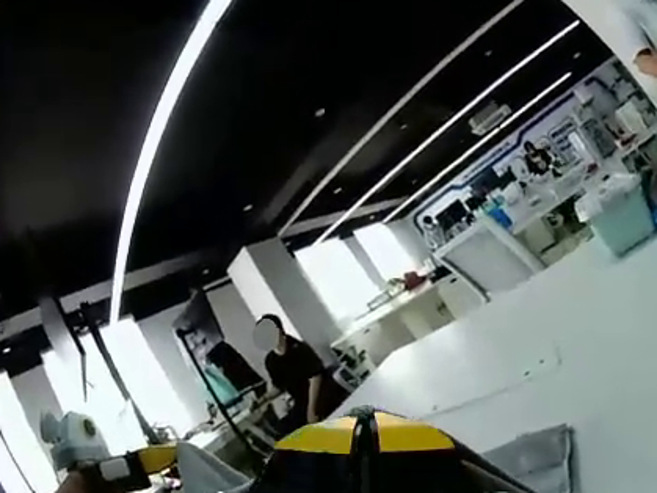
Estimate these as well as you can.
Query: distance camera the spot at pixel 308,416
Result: I'd say 2.09 meters.
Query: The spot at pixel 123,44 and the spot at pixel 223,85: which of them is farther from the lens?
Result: My answer is the spot at pixel 223,85.
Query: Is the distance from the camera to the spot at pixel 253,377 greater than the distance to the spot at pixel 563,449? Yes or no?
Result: yes
